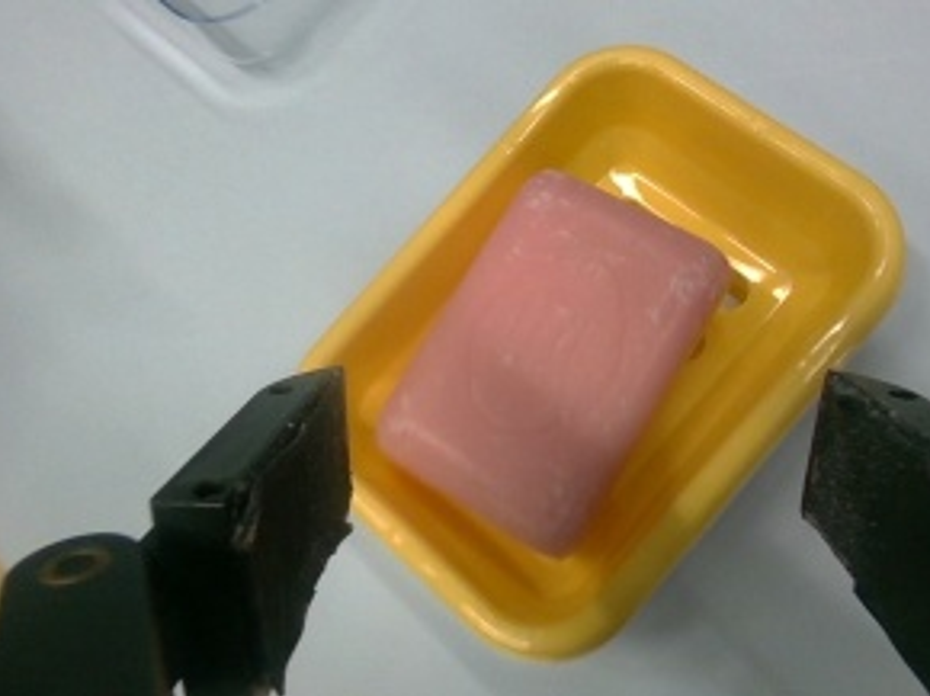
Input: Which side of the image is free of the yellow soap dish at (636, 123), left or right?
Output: left
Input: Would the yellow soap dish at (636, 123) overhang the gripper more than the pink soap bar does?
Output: yes
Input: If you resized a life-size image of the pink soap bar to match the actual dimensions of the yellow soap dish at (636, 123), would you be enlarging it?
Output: yes
